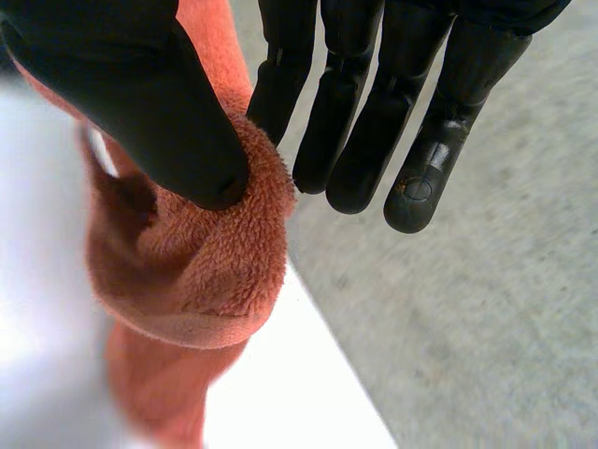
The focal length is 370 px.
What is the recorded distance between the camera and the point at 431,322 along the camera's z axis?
623 millimetres

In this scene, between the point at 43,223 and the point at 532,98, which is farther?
the point at 532,98

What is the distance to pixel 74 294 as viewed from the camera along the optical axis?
0.348 metres

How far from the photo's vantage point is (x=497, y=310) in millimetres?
578

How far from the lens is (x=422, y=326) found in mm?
629

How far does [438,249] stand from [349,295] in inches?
7.10

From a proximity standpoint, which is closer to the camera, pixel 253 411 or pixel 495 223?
pixel 253 411

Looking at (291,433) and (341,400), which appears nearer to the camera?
(291,433)

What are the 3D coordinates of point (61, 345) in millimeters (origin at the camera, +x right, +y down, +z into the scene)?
(-201, 107, 313)

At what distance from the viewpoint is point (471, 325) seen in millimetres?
595

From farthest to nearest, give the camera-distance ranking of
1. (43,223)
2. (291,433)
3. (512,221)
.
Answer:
(512,221) → (291,433) → (43,223)

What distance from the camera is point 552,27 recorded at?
541mm

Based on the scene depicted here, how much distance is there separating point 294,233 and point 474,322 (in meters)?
0.354

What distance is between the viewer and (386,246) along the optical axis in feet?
2.151

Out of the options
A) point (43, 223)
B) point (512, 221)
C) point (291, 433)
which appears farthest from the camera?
point (512, 221)

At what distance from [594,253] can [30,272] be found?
69.4cm

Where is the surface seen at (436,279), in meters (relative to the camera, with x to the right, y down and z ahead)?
(0.237, 0.097, 0.618)

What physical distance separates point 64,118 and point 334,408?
22.25 inches

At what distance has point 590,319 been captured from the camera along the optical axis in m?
0.525

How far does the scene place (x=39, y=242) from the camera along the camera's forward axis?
0.350 metres

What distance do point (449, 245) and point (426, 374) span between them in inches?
8.87

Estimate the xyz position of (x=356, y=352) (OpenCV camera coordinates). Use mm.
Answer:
(113, 243, 683)

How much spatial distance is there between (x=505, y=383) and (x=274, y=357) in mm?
368
